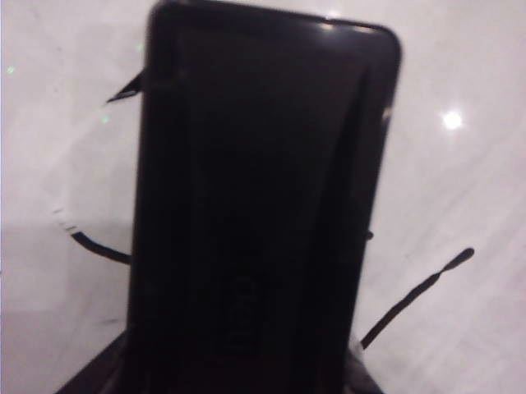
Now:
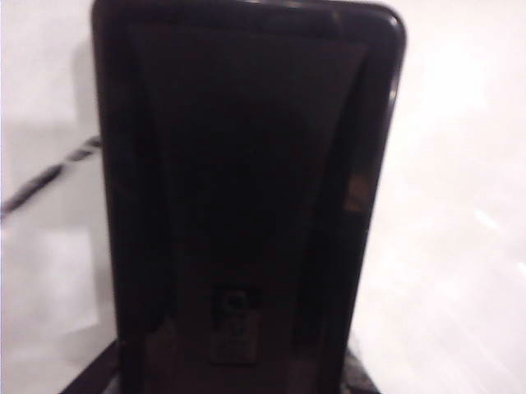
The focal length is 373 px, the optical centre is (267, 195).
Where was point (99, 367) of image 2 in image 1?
on the gripper
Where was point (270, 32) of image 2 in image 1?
moved
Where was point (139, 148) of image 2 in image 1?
moved
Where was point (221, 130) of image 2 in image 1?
moved
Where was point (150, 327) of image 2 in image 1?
moved
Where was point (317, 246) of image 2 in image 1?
moved
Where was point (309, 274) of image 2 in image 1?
moved
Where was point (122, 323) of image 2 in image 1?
on the gripper
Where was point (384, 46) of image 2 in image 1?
on the gripper
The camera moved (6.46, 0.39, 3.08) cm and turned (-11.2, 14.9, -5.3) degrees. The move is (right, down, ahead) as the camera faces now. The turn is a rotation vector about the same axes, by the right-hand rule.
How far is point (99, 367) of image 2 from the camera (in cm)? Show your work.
Same point in image 1: it moves with the camera, so can't triangulate
Estimated depth ≈ 7.6 cm
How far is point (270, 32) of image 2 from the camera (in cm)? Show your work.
Same point in image 1: it moved, so can't triangulate
Estimated depth ≈ 6.3 cm
